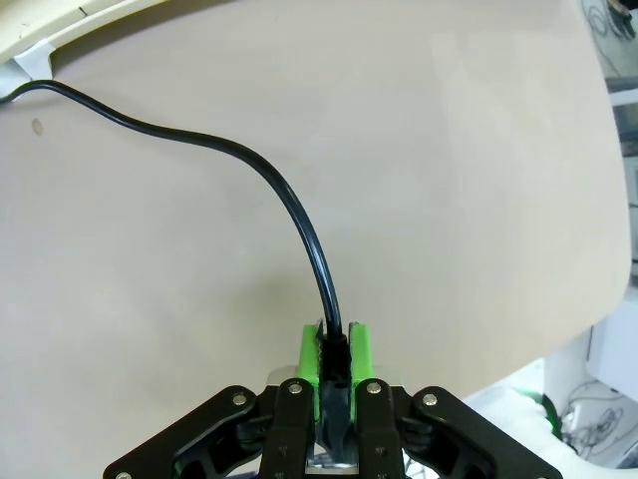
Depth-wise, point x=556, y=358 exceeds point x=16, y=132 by 48 in.
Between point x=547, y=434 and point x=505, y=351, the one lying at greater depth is point x=547, y=434.
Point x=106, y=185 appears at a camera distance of 10 in.
